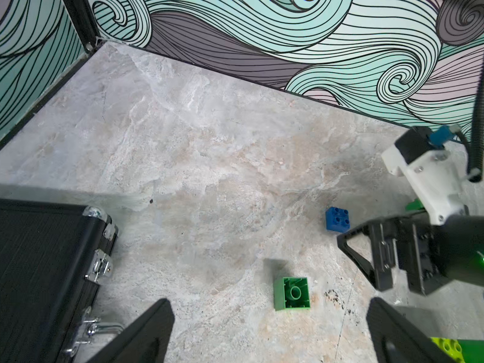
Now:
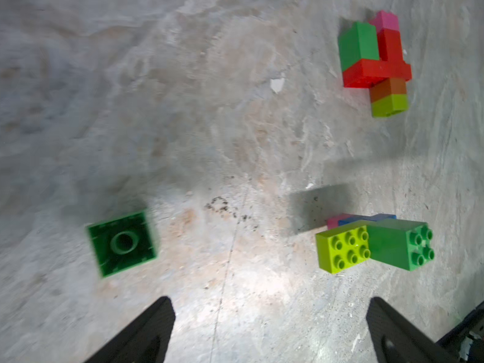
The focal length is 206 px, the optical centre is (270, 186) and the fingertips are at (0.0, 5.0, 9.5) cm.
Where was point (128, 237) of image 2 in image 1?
[297, 290]
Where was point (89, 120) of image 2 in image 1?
[275, 230]
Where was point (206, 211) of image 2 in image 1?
[324, 297]
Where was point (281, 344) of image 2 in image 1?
out of view
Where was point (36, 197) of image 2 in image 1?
[247, 261]
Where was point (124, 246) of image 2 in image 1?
[294, 295]
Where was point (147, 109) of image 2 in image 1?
[299, 229]
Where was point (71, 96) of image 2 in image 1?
[271, 218]
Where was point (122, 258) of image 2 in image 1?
[292, 303]
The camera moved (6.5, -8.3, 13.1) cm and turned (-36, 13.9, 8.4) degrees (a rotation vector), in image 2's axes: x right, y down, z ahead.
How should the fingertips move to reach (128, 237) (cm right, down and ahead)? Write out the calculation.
In image 1: (297, 290)
Lens distortion: small
Without the rotation = (297, 290) rotated by (36, -13.9, -8.4) degrees = (249, 151)
Parallax in x = 249 - 128 = 121 px
Pixels from centre = 249 - 270 = -21 px
Depth = (focal length * move right - pixels from centre * move ahead) / parallax = (206 * 6.5 - (-21) * 13.1) / 121 = (1339 - (-275.1)) / 121 = 1614.1 / 121 = 13.3 cm
Right of the camera ≈ -9.1 cm
Down from the camera ≈ 3.1 cm
Offset = (right, down, depth) - fingertips = (-9.1, 3.1, 13.3) - (0.0, 5.0, 9.5) = (-9.1, -1.9, 3.8) cm
Is that point where the fingertips would close? no
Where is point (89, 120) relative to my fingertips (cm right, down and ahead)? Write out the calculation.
In image 1: (275, 230)
Lens distortion: small
Without the rotation = (275, 230) rotated by (36, -13.9, -8.4) degrees = (218, 97)
Parallax in x = 218 - 89 = 129 px
Pixels from centre = 218 - 270 = -52 px
Depth = (focal length * move right - pixels from centre * move ahead) / parallax = (206 * 6.5 - (-52) * 13.1) / 129 = (1339 - (-681.2)) / 129 = 2020.2 / 129 = 15.7 cm
Right of the camera ≈ -13.8 cm
Down from the camera ≈ -4.8 cm
Offset = (right, down, depth) - fingertips = (-13.8, -4.8, 15.7) - (0.0, 5.0, 9.5) = (-13.8, -9.8, 6.2) cm
Is that point where the fingertips would close? no
